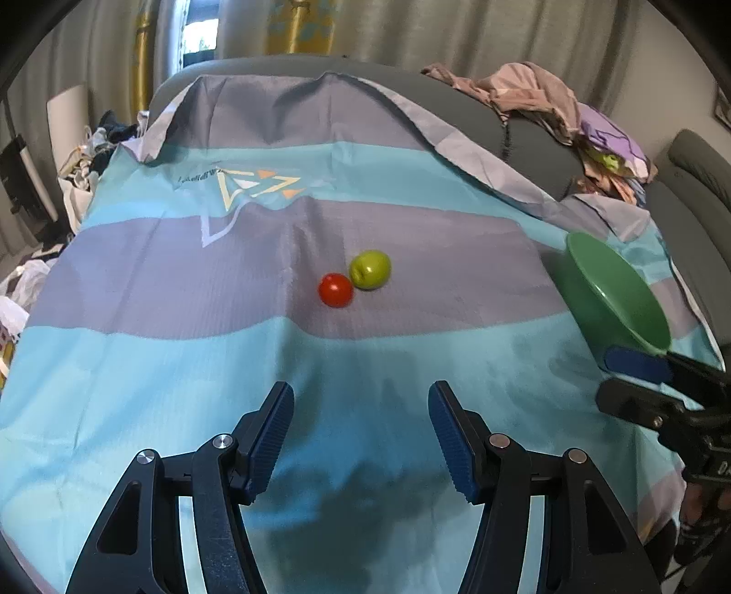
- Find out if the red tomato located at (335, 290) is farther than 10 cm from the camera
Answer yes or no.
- yes
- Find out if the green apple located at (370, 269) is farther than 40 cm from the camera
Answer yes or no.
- no
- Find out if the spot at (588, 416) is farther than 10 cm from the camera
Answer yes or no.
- yes
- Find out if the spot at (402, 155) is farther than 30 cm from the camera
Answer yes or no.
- yes
